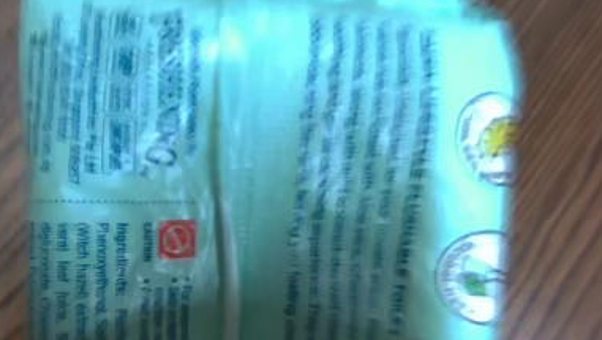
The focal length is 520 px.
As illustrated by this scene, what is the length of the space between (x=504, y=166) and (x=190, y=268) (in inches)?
1.78

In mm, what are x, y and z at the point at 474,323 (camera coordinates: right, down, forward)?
(24, 21, 73)

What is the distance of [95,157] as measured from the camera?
0.210 feet

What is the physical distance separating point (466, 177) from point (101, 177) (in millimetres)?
49

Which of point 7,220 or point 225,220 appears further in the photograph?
point 7,220

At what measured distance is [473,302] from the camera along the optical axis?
0.239 feet

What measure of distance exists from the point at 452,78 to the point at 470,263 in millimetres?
25

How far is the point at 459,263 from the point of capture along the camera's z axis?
7.3 centimetres

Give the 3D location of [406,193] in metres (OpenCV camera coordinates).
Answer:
(0.014, 0.003, 0.071)

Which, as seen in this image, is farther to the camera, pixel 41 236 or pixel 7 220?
pixel 7 220

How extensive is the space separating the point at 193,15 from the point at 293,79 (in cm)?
1.5

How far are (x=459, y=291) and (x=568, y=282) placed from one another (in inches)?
6.15

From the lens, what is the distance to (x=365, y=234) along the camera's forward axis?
71mm

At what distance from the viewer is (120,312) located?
64 millimetres

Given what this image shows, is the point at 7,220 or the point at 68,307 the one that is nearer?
the point at 68,307

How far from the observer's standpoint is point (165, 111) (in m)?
0.065

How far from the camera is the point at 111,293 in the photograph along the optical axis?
0.064 m

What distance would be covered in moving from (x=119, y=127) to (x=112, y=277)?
0.065 ft

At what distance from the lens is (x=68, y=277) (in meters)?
0.063

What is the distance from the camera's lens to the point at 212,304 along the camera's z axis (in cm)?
6.8

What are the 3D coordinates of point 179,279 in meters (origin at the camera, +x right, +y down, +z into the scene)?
(-0.016, 0.015, 0.067)
